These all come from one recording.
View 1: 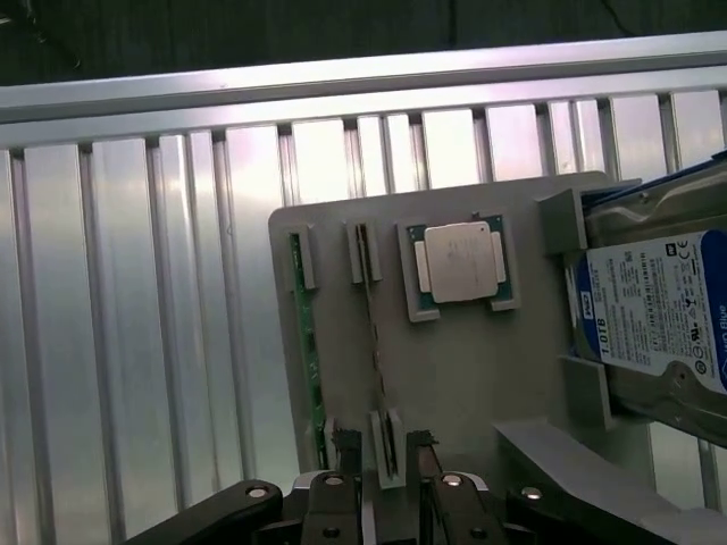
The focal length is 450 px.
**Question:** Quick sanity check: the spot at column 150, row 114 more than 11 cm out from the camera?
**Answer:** yes

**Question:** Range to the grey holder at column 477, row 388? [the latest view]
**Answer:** about 26.1 cm

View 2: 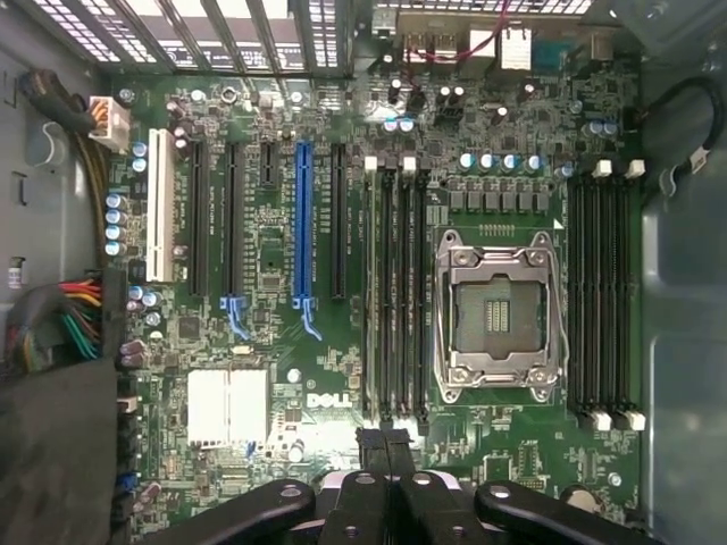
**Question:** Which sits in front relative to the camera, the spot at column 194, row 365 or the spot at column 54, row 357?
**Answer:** the spot at column 54, row 357

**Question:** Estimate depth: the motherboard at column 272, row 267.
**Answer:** about 26.5 cm

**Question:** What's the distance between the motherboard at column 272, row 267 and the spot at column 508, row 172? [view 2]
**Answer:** about 15.3 cm

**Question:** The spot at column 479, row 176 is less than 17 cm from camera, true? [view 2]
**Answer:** no

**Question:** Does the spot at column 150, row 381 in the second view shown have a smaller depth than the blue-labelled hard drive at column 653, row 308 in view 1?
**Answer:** no

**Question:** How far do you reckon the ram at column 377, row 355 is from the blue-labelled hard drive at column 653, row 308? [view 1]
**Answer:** about 13.6 cm

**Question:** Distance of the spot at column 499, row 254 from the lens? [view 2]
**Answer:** about 26.6 cm

